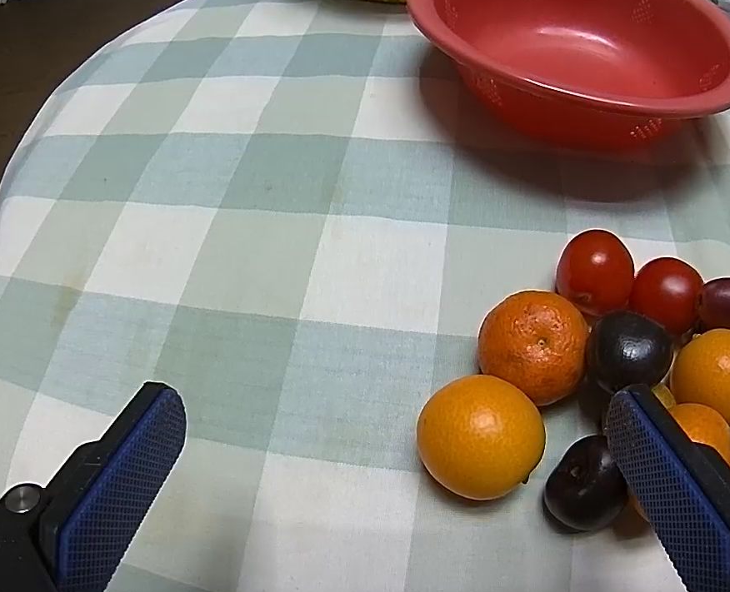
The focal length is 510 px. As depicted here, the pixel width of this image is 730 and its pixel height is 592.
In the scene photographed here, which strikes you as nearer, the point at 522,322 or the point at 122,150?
the point at 522,322

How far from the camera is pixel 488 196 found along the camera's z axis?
0.744ft

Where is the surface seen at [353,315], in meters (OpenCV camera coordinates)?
(-0.004, 0.008, 0.199)

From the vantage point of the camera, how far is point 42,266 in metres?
0.224

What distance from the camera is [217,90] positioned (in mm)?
287

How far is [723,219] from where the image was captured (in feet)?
0.678

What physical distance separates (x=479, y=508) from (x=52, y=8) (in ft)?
7.292

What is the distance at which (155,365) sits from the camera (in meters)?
0.192

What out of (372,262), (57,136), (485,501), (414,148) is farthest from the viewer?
(57,136)

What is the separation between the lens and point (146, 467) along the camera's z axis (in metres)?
0.092

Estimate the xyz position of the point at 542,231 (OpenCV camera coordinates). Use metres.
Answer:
(0.077, -0.028, 0.214)

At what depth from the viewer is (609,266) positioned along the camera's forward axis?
0.172 metres

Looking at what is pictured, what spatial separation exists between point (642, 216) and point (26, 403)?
0.952 ft

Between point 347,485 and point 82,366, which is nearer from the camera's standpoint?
point 347,485

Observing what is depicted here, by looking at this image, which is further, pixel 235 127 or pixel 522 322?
pixel 235 127

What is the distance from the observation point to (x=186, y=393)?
186 mm

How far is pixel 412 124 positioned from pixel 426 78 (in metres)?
0.044

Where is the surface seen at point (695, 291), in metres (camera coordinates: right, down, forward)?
(0.122, 0.001, 0.163)

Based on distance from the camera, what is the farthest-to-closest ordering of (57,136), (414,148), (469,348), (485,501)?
(57,136) > (414,148) > (469,348) > (485,501)

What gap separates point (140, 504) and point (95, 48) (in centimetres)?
162.4

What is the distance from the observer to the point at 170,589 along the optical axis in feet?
0.480

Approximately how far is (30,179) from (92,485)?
0.265m

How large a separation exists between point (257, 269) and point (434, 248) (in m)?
0.075
